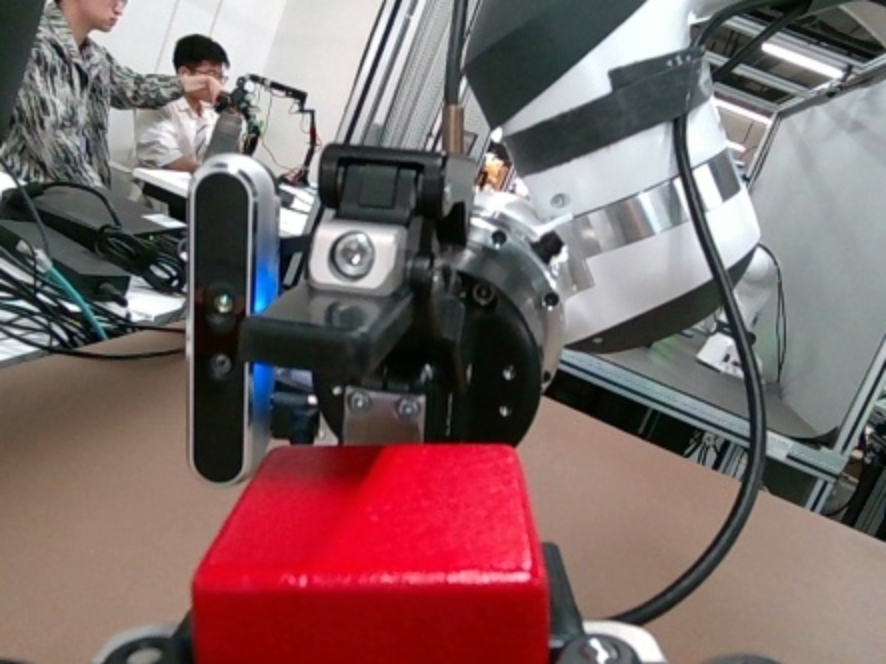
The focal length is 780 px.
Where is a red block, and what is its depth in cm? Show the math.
Location: (375, 593)
Edges: (195, 604), (547, 604)
Size in pixels = 547 - 195 = 352 px
Actual size: about 4.7 cm
Depth = focal length * actual size / size in pixels = 780 * 4.7 / 352 = 10.4 cm
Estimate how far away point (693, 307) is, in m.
0.34
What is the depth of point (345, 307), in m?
0.14
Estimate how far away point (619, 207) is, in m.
0.33
